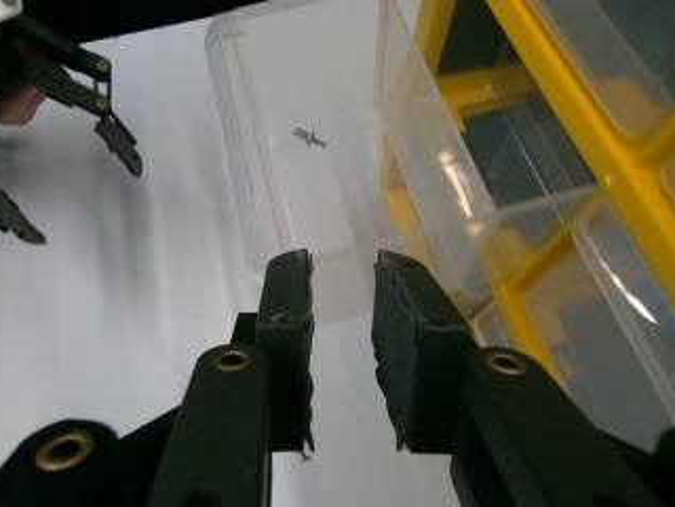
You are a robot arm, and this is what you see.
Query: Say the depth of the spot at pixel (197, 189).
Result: 38.5 centimeters.
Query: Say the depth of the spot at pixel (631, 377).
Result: 16.2 centimeters.
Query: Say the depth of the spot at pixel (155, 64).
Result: 44.6 centimeters.
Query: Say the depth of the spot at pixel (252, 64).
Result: 21.0 centimeters.
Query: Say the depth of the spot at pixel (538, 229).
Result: 16.6 centimeters.
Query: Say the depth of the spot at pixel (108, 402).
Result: 30.7 centimeters.
